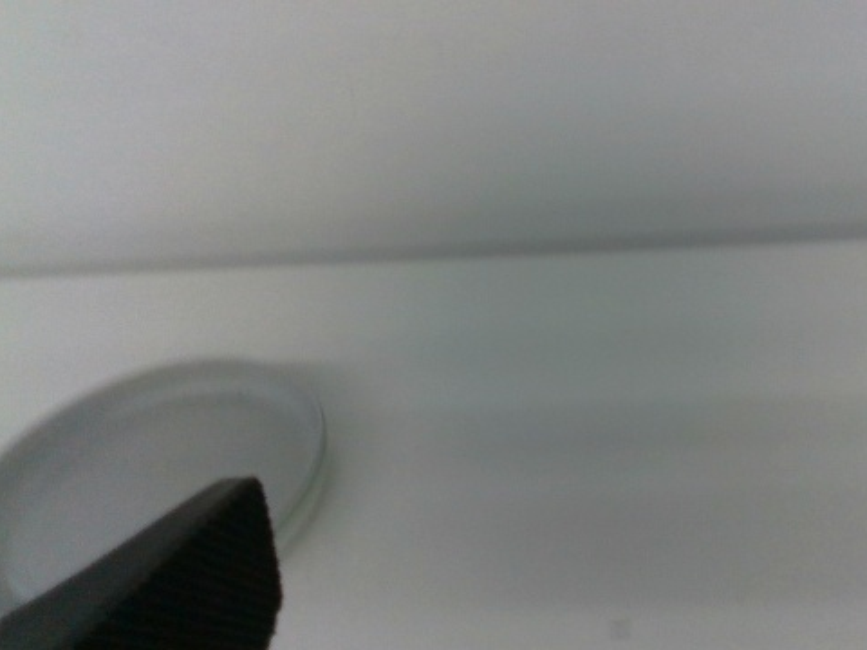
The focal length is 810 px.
is the grey bowl seen at (x=154, y=454) left of the jaws
Write 1 for yes and 0 for no. Answer: 1
Tell me the distance from the viewpoint to the grey bowl seen at (x=154, y=454). Answer in a sentence. Answer: The camera sees the grey bowl seen at (x=154, y=454) at a depth of 46.7 cm.
